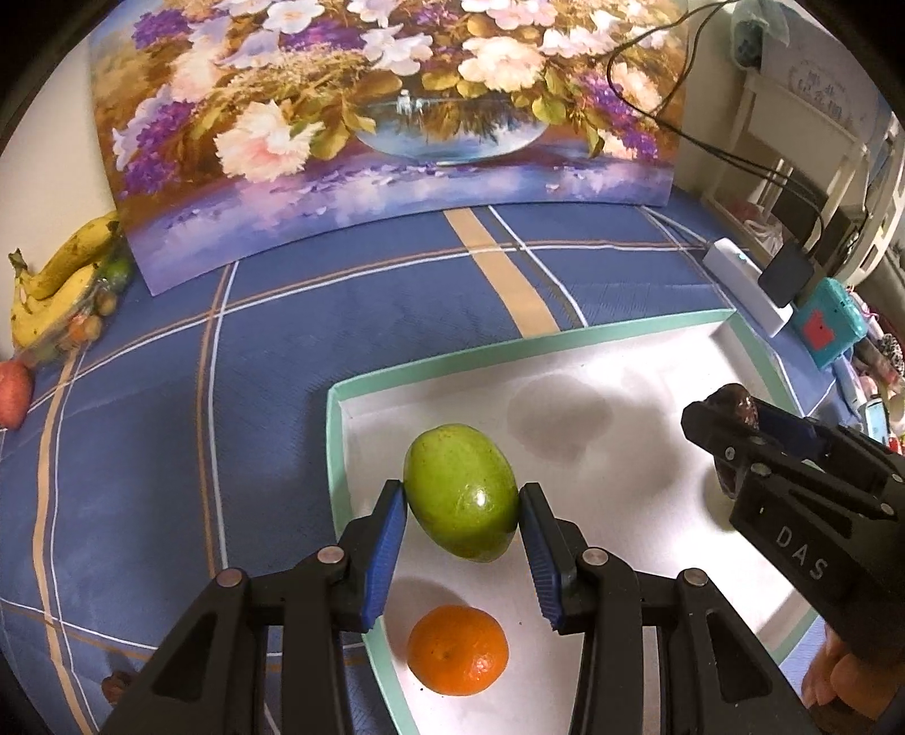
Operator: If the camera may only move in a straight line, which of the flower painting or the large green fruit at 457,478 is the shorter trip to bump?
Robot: the large green fruit
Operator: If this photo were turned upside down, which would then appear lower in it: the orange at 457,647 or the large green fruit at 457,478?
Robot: the large green fruit
